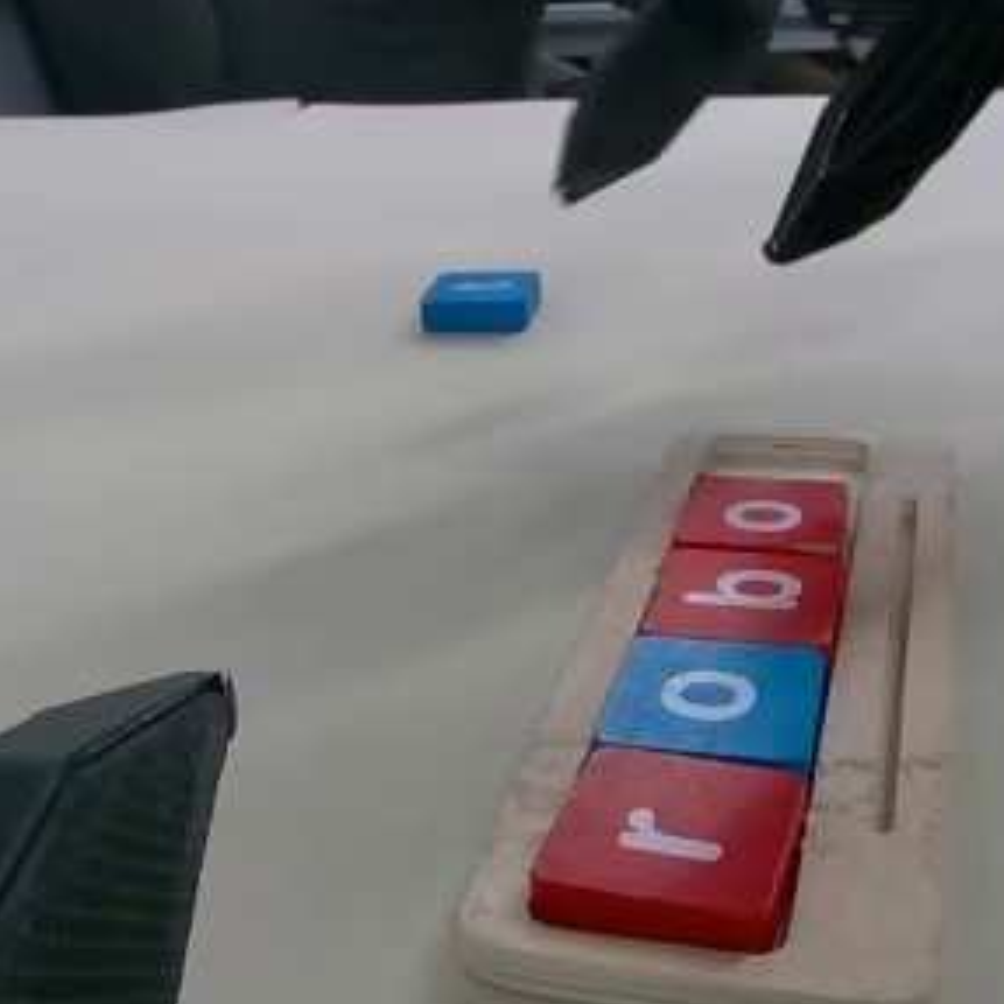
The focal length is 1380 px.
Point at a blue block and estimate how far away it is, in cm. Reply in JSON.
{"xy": [484, 306], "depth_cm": 39.3}
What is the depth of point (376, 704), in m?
0.24
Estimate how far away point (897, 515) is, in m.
0.28
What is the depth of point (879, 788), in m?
0.20
